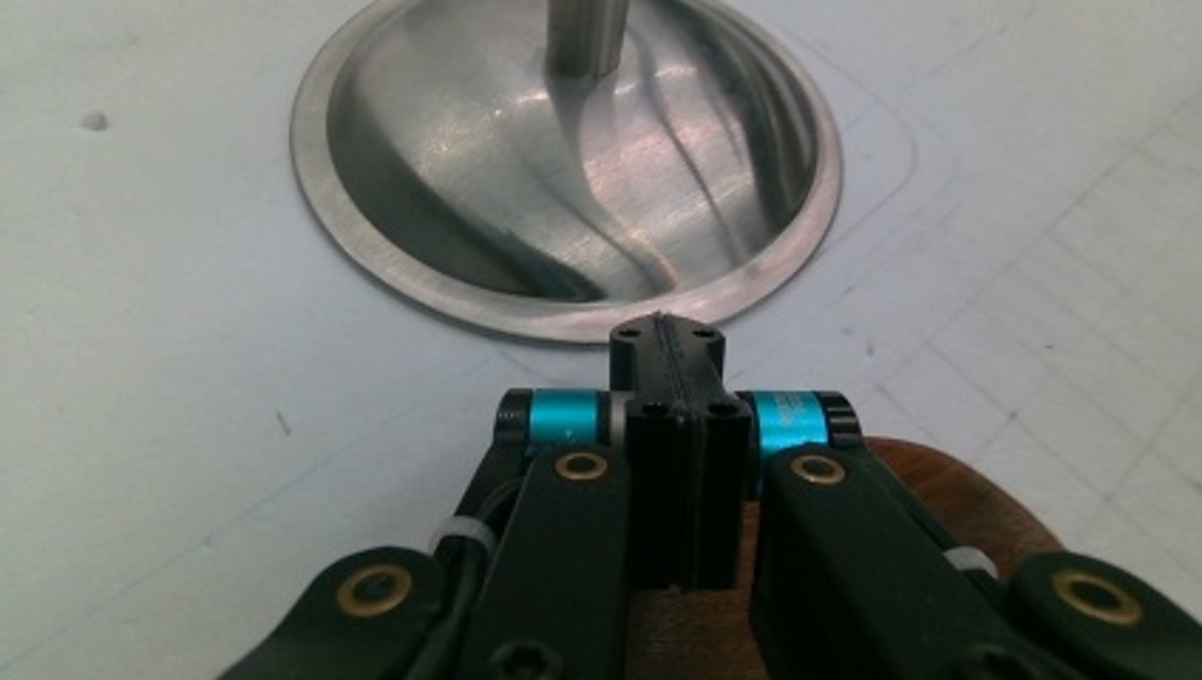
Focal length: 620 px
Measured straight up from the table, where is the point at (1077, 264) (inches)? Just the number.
0.0
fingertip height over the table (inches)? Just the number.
0.7
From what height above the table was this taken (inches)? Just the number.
4.7
